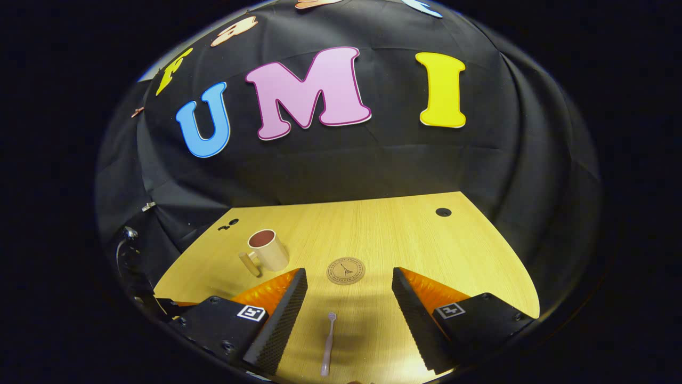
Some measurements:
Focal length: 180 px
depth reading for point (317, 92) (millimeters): 408
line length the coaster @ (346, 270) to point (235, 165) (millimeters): 585
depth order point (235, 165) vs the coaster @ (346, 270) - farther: point (235, 165)
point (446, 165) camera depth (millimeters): 515
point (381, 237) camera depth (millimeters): 435
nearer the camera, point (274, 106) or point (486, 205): point (274, 106)
